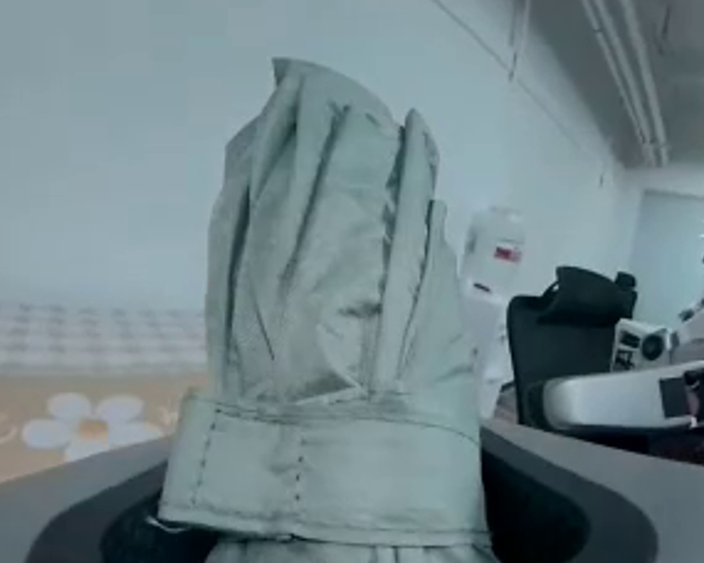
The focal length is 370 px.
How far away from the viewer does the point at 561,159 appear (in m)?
2.618

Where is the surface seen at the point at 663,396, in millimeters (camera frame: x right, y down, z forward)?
(137, 54, 136)

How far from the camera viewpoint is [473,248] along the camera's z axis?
76.40 inches

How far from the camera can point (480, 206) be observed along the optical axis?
1965mm

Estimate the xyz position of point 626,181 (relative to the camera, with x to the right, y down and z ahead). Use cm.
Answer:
(363.1, -123.5, 416.4)

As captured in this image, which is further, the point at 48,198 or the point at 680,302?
the point at 680,302

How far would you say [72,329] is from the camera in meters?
0.673

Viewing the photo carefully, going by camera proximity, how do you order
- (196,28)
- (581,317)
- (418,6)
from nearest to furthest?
(196,28), (581,317), (418,6)

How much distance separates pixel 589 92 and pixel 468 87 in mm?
2123

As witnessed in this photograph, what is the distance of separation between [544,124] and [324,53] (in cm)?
190.1

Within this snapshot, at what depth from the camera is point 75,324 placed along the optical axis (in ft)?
2.287

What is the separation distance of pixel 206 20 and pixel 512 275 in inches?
67.98

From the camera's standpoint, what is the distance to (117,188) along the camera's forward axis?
81.8 cm

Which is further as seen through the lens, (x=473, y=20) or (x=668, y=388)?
(x=473, y=20)

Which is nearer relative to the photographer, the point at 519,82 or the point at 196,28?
the point at 196,28

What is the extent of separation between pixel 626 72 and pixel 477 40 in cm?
168.0

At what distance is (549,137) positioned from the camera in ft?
7.856

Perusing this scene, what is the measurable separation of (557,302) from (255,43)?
1.155m

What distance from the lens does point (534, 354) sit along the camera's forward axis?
996mm

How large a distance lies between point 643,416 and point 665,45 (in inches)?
183.20

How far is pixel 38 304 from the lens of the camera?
0.727 metres

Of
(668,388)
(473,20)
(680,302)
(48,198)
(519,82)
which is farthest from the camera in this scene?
(680,302)

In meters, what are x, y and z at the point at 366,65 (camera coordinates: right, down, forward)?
(0.057, -0.795, 1.232)
